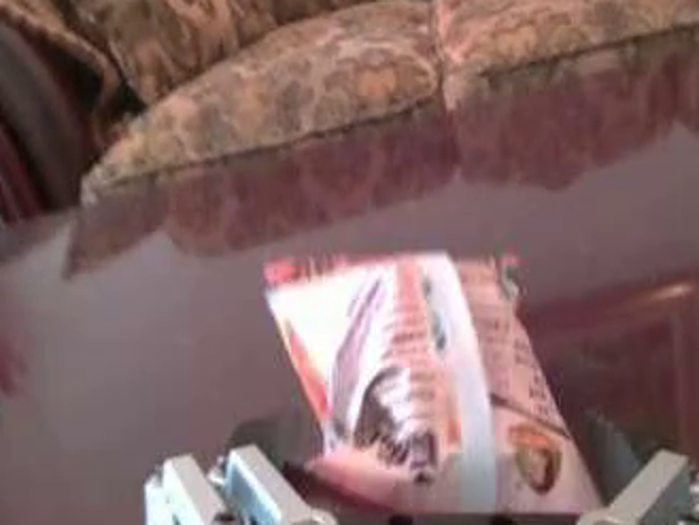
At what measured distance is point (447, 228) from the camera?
39.6 cm

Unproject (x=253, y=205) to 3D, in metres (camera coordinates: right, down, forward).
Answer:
(-0.067, -0.031, 0.498)

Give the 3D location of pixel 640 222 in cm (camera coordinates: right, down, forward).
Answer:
(15.0, -1.6, 34.6)

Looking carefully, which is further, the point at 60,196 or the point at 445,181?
the point at 60,196

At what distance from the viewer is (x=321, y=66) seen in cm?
97.9

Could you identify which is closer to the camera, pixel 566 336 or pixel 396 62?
pixel 566 336

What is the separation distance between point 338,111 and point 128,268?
1.663ft

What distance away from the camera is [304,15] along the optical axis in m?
1.424

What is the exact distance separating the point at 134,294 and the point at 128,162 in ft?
2.007

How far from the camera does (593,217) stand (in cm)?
36.3

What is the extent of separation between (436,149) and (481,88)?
0.396 metres

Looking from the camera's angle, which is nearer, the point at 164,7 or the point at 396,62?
the point at 396,62

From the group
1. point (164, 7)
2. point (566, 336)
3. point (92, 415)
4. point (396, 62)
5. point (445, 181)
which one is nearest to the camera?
point (566, 336)

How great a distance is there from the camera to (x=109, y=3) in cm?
108.8

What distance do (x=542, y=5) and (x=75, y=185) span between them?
70.8cm

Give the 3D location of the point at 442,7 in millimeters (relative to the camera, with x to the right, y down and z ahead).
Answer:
(168, -343, 1212)

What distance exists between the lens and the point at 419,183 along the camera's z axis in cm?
45.9

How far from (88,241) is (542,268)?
0.342 metres

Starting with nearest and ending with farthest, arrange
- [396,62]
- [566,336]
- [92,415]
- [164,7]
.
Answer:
1. [566,336]
2. [92,415]
3. [396,62]
4. [164,7]

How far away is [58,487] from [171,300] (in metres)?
0.127

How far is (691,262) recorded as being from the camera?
12.07 inches

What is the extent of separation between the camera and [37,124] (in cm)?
102.0

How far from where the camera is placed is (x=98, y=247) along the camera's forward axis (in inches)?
20.08
